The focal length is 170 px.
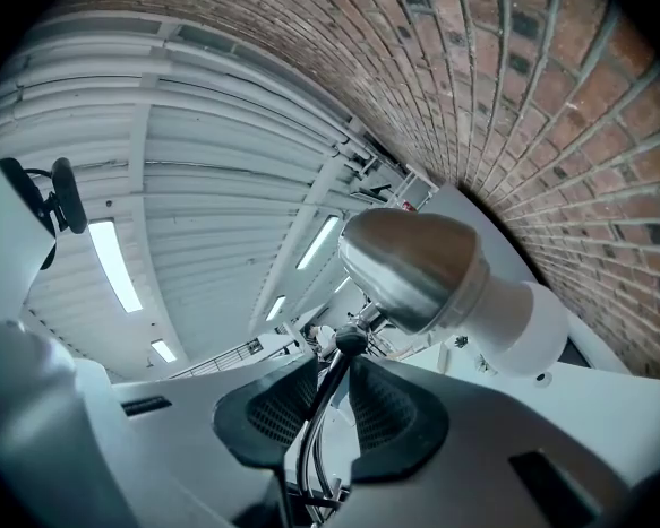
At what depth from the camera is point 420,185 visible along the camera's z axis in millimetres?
1634

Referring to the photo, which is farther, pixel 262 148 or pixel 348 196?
pixel 348 196

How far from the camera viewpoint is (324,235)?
2795 mm

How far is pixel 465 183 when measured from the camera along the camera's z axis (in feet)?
2.902

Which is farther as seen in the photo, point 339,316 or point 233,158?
point 339,316

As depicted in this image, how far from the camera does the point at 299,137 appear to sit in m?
1.227

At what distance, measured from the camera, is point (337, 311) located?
470.0 cm

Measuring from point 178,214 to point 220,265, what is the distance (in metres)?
1.079

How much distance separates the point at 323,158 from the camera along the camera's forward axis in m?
2.057

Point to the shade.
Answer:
(413, 266)

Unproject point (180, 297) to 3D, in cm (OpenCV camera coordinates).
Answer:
(-233.8, 51.4, 215.5)

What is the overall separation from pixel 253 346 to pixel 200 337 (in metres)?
1.832

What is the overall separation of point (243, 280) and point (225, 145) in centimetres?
234.2

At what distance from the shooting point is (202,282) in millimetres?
2278

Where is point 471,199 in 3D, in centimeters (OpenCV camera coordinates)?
(109.5, -51.1, 105.8)

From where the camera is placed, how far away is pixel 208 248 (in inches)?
77.41

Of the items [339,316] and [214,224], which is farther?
[339,316]

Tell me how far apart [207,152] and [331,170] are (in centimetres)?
143.5
